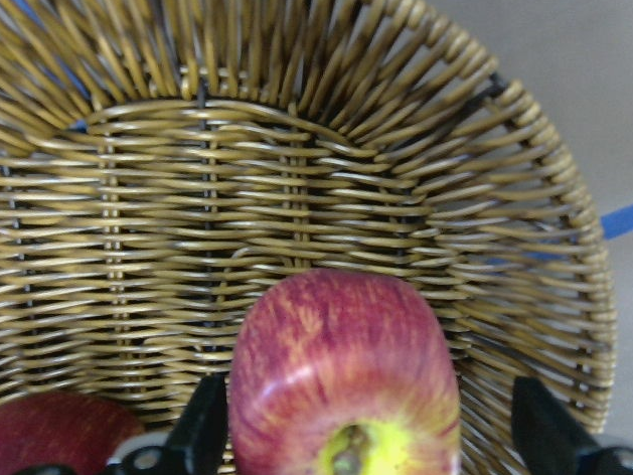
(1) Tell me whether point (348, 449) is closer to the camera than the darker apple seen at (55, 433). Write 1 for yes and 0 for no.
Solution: 1
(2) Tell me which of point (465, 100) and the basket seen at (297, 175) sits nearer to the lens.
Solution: Point (465, 100).
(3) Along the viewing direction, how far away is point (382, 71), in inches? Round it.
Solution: 5 in.
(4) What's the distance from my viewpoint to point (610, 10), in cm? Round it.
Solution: 15 cm.
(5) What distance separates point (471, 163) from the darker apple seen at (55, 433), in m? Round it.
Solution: 0.16 m.
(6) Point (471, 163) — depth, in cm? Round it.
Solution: 14 cm.
